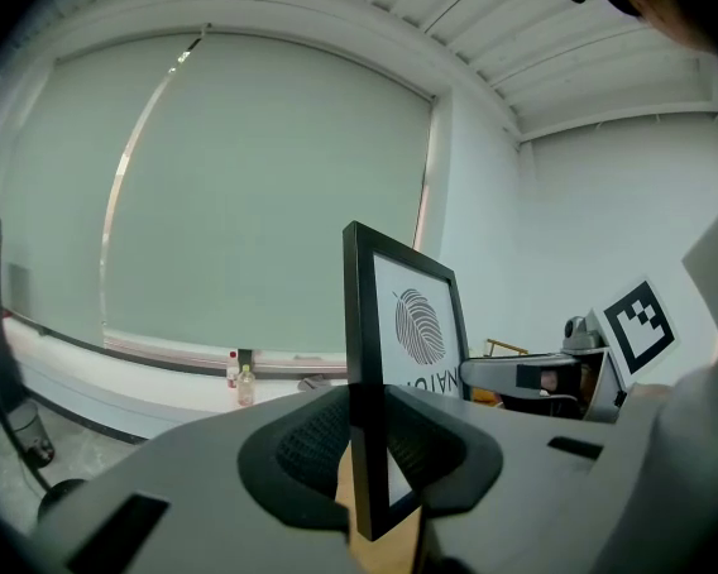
Operator: I want the one farther from the camera, point (249, 226) or point (506, 300). Tell me briefly.
Robot: It's point (506, 300).
Operator: Is it point (545, 328) or point (233, 329) that's farther from the camera? Tell me briefly.
Robot: Point (545, 328) is more distant.
Operator: So how far is point (249, 226) from point (214, 230), in millimeters? Tell me briefly.
Robot: They're about 205 millimeters apart.
